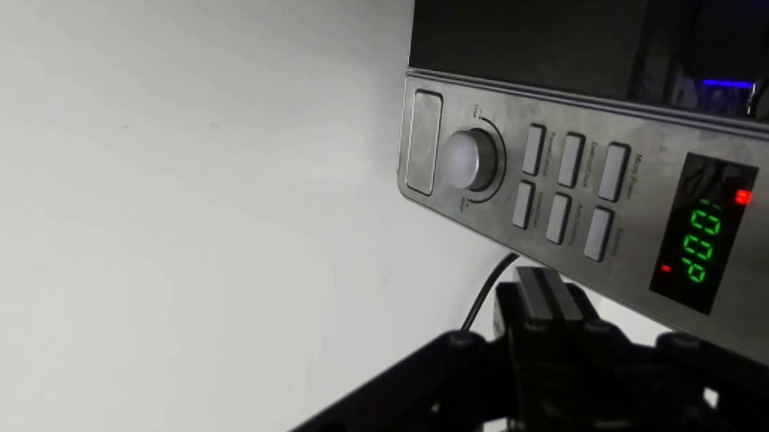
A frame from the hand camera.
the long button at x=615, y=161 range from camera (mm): 209
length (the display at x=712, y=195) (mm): 54
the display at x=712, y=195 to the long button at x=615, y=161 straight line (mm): 40
